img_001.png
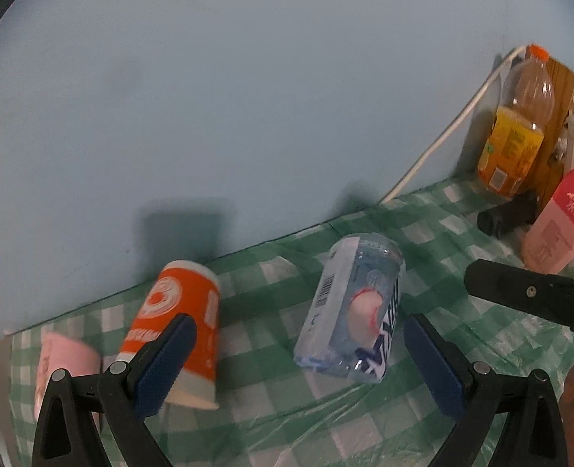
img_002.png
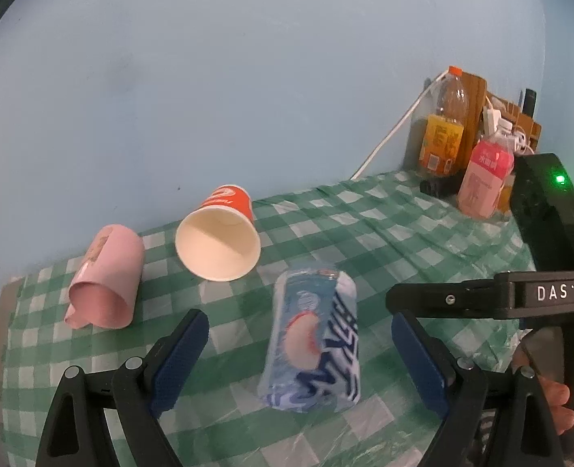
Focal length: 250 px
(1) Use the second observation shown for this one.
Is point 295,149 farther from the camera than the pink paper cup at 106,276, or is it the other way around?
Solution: point 295,149
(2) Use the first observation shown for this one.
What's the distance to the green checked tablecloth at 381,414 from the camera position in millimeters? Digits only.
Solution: 154
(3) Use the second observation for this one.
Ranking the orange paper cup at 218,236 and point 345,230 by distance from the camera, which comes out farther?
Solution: point 345,230
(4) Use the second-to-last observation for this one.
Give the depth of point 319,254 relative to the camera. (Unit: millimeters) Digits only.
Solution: 267
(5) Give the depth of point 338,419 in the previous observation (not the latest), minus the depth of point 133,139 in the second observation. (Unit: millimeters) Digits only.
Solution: -108
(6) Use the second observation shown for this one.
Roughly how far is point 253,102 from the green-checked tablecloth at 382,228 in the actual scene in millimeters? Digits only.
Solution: 260
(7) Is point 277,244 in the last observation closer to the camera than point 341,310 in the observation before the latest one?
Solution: No
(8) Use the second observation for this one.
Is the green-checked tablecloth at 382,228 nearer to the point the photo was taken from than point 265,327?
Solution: No
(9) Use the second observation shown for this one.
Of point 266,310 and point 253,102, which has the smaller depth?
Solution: point 266,310
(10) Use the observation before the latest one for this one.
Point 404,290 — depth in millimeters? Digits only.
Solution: 229
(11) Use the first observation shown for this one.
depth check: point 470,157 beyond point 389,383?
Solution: Yes
